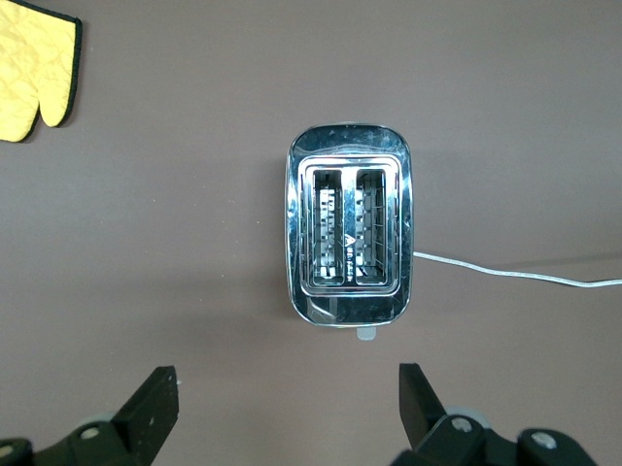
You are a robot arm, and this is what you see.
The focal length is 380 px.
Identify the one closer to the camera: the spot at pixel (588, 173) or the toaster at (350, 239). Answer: the toaster at (350, 239)
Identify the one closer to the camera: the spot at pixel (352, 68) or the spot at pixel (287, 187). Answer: the spot at pixel (287, 187)
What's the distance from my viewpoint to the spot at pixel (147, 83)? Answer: roughly 630 millimetres
